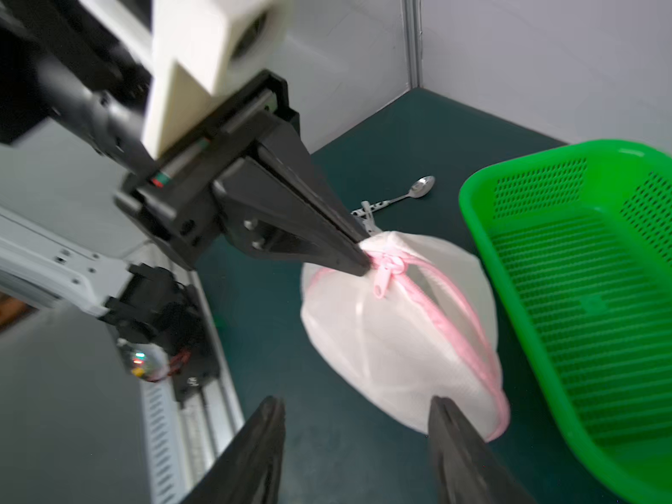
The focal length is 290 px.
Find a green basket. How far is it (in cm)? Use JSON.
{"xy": [471, 209], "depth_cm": 39.1}
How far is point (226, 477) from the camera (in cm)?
6.5
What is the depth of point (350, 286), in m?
0.164
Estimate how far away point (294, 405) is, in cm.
39.7
